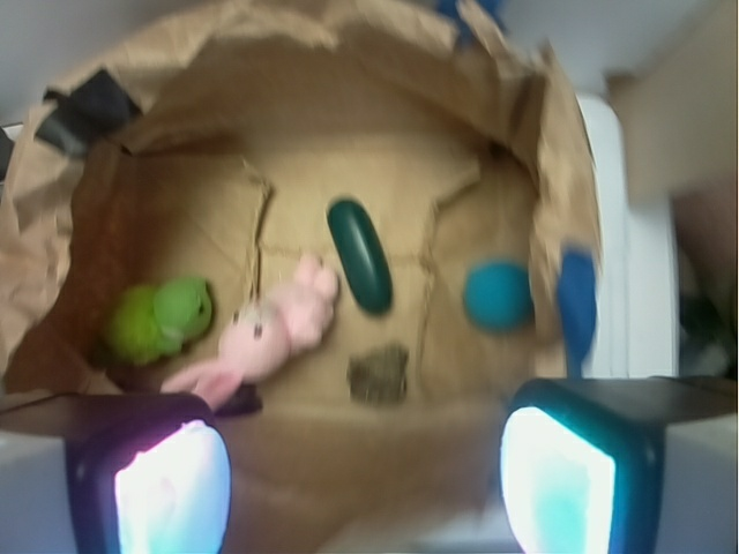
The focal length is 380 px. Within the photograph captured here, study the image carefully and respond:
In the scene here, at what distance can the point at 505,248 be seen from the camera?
0.244 m

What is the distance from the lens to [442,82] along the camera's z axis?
0.613ft

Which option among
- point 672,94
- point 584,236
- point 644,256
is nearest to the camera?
point 584,236

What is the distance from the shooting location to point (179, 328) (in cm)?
21.5

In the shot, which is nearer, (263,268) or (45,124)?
(45,124)

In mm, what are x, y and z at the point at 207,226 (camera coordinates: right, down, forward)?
(-95, -37, 249)

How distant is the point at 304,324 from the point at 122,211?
0.152 meters

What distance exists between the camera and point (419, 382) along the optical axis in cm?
24.0

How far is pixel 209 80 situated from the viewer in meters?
0.203

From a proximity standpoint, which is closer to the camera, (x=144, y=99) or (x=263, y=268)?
(x=144, y=99)

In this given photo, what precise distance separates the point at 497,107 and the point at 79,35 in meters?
0.239

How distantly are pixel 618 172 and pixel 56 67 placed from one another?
382 mm

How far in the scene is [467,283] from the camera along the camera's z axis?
0.756 ft

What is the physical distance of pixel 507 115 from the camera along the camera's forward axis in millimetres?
167

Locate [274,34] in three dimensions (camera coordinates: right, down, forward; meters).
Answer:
(-0.035, -0.112, 0.166)

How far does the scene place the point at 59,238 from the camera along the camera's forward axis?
155 millimetres

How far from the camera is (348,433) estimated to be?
237 millimetres

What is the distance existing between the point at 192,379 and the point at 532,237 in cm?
17.4

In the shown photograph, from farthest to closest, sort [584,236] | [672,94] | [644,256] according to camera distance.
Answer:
[644,256] > [672,94] > [584,236]

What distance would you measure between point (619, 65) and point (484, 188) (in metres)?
0.120

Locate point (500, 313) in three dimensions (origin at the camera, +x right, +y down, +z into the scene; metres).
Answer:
(0.084, 0.017, 0.213)

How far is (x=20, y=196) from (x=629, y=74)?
1.129ft
